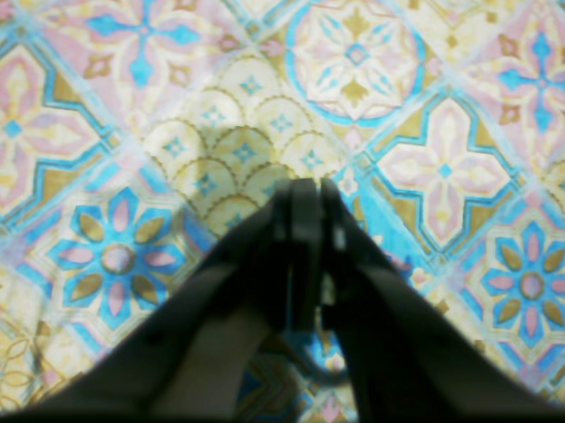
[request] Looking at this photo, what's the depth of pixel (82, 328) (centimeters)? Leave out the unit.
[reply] 19.7
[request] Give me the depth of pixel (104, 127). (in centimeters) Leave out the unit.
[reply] 20.9
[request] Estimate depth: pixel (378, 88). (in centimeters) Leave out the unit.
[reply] 21.9
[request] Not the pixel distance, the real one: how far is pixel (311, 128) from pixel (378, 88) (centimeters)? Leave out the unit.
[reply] 4.9
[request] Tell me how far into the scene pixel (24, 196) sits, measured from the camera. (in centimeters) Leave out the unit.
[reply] 20.3
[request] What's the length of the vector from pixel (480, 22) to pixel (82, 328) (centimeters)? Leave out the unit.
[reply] 30.2
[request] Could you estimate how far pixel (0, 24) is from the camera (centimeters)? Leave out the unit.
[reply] 21.0
